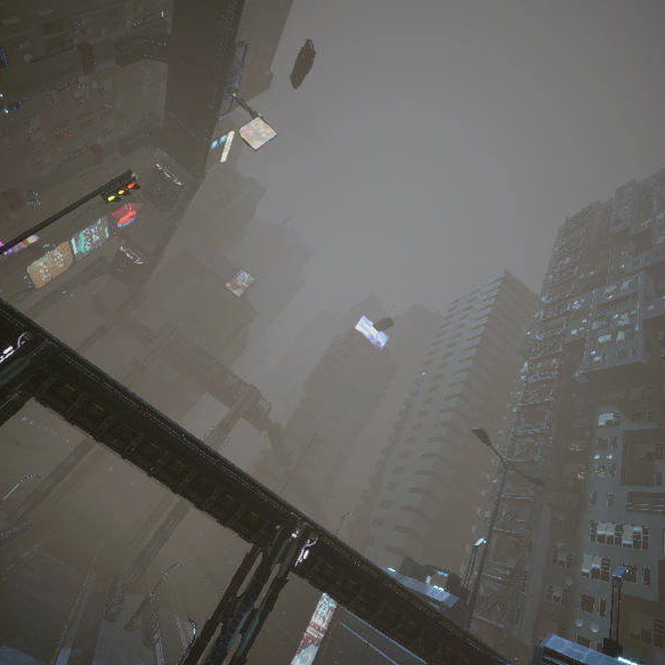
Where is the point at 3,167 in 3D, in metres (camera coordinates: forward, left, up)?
(38.44, 33.81, 17.08)

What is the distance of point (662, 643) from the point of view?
1018 inches

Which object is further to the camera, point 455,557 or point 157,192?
point 455,557

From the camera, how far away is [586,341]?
4359 centimetres

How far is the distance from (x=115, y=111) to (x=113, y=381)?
151 feet

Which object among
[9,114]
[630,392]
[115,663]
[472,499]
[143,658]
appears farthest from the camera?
[472,499]

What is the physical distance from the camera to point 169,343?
6065 cm

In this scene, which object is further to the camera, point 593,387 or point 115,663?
point 593,387

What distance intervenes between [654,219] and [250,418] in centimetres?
7061

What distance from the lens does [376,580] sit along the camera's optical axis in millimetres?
17785

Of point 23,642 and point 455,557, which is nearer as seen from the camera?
point 23,642

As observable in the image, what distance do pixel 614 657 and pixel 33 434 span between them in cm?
8955

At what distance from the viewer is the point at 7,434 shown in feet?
182

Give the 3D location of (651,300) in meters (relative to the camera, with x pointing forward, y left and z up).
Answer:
(40.42, -36.34, 3.64)

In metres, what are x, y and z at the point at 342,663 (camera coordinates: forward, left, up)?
(27.28, -0.81, -24.47)

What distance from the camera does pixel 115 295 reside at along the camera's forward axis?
58.6 meters

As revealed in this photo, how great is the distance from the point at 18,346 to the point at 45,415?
229 ft

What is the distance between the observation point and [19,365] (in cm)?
1499

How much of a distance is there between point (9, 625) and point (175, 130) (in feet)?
146

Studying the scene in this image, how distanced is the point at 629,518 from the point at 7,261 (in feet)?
210

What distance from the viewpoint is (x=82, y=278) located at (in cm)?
5412

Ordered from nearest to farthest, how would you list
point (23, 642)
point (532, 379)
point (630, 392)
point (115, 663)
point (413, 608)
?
point (413, 608), point (23, 642), point (115, 663), point (630, 392), point (532, 379)

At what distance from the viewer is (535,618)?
31.8m
